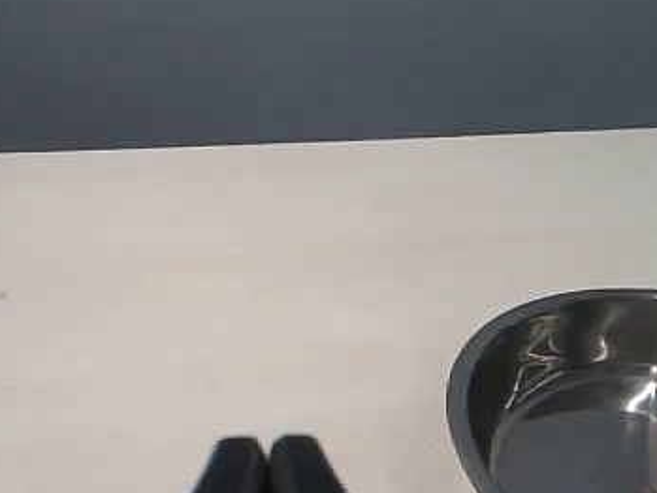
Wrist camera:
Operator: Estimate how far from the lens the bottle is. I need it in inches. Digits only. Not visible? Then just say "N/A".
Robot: N/A
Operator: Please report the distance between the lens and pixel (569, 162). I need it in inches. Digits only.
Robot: 27.2
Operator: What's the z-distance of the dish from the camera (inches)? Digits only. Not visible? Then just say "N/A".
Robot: 16.7
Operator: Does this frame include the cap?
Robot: No.
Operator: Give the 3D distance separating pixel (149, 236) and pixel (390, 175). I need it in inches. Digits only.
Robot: 7.2
